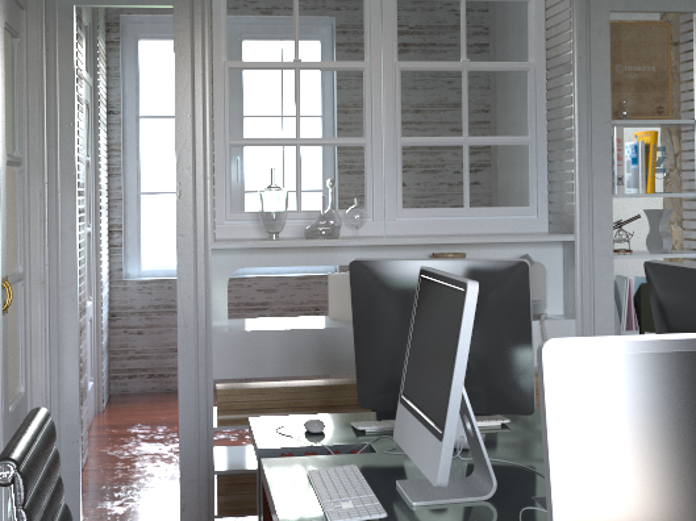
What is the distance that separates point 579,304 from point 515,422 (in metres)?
1.57

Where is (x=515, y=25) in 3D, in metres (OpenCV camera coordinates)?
(0.74, -1.04, 5.07)

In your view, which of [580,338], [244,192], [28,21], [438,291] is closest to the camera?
[580,338]

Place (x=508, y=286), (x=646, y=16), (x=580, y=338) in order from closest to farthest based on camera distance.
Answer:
(x=580, y=338) < (x=508, y=286) < (x=646, y=16)

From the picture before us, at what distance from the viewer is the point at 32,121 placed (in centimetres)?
432

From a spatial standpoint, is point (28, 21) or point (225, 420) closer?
point (28, 21)

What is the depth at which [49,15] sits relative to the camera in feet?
14.5

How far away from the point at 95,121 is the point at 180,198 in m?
3.15

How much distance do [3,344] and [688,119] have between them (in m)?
3.14

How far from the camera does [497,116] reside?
5.09m

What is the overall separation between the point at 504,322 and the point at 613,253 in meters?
2.15

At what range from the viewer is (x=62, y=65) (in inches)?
176

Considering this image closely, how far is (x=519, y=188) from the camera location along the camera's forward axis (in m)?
5.12

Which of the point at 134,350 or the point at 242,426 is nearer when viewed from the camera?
the point at 242,426

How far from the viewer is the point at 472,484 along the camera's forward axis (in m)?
2.62

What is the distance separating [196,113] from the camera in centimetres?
453

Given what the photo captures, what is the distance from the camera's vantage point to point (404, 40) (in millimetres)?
5008

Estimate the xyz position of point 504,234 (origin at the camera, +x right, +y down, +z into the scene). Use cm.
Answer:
(65, -11, 486)

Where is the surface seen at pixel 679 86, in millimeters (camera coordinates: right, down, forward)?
(1542, -810, 5344)

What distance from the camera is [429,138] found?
5.03 metres

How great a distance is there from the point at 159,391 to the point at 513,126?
413 cm

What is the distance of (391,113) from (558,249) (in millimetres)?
924

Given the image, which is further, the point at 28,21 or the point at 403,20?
the point at 403,20
